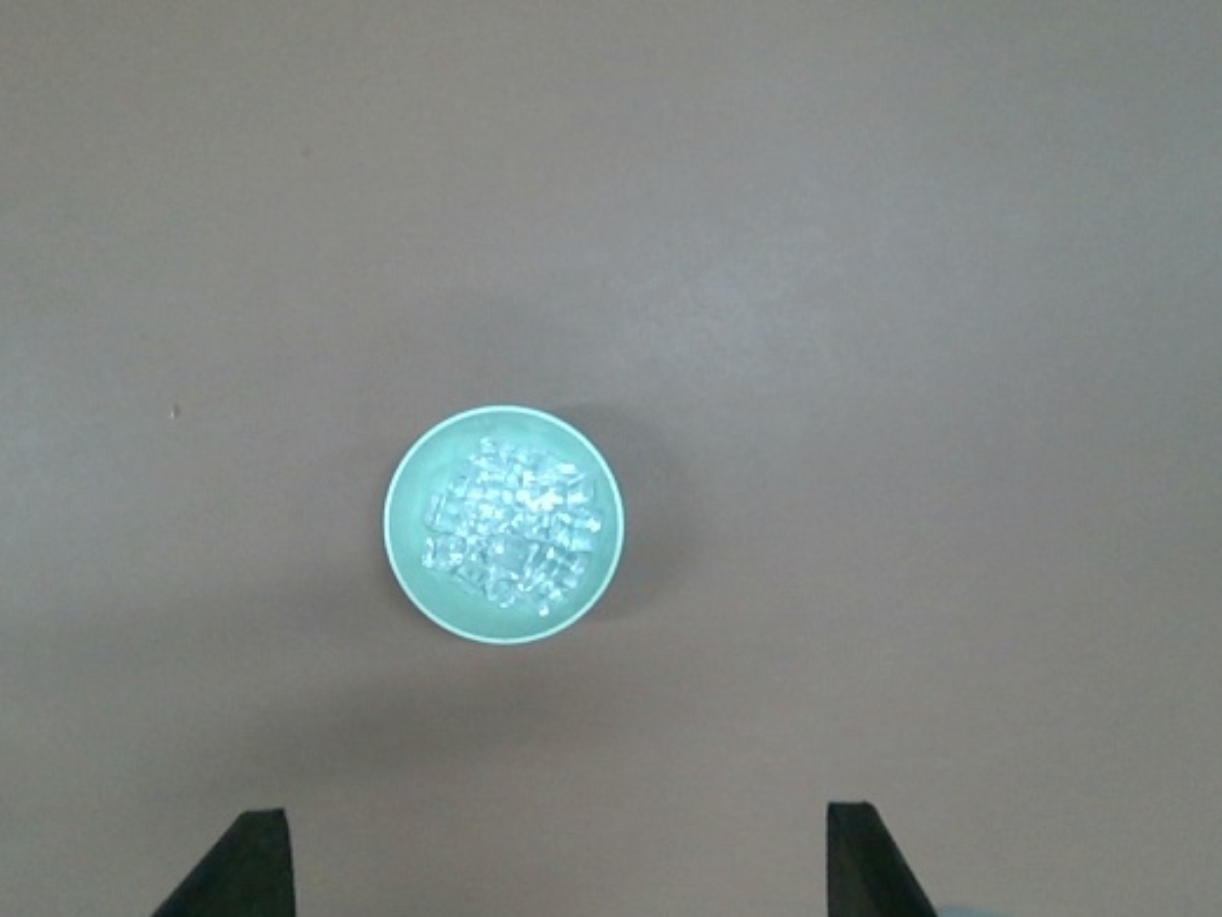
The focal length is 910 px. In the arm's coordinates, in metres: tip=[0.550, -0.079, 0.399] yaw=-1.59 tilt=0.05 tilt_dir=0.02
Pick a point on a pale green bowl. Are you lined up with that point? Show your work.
Pale green bowl: at (451, 442)
Where the gripper would land: (596, 556)
Gap right in the picture ≈ -0.082 m
Gap up in the picture ≈ 0.066 m
Picture right, in the arm's axes = (cos(yaw), sin(yaw)) = (cos(-1.59), sin(-1.59)) = (-0.019, -1.000)
Picture up, in the arm's axes = (-sin(yaw), cos(yaw)) = (1.000, -0.019)
Move = gap right × picture right + gap up × picture up = -0.082 × (-0.019, -1.000) + 0.066 × (1.000, -0.019) = (0.068, 0.081) m
New position = tip + move = (0.550, -0.079) + (0.068, 0.081) = (0.618, 0.002) m
Distance to move = √(0.068² + 0.081²) = 0.106 m
Lined up (within 0.02 m)? 0.106 ≥ 0.02, so no
